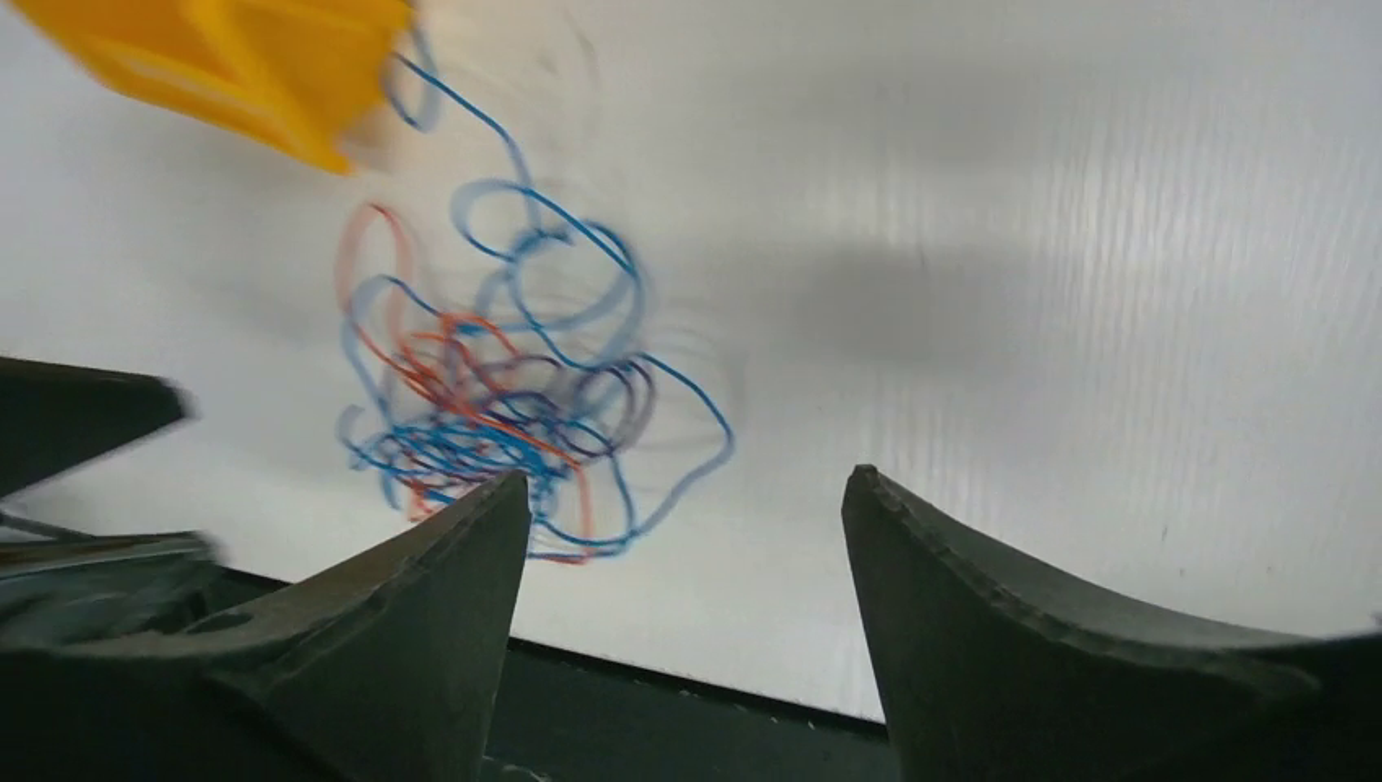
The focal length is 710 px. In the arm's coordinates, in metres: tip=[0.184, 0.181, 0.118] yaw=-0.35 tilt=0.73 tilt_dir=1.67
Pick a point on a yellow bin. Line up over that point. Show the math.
Yellow bin: at (266, 65)
Spot straight below the gripper: (795, 387)
Gap right in the image: about -0.145 m
Gap up in the image: about 0.100 m
Image right, in the arm's axes = (cos(yaw), sin(yaw)) = (cos(-0.35), sin(-0.35)) = (0.939, -0.343)
Image up, in the arm's axes = (-sin(yaw), cos(yaw)) = (0.343, 0.939)
Move = gap right * image right + gap up * image up = -0.145 * (0.939, -0.343) + 0.100 * (0.343, 0.939) = (-0.102, 0.144) m
Target = tip + move = (0.184, 0.181) + (-0.102, 0.144) = (0.082, 0.325) m
Length of the move = sqrt((-0.102)^2 + 0.144^2) = 0.176 m
Lined up before the move (within 0.02 m)? 0.176 >= 0.02, so no
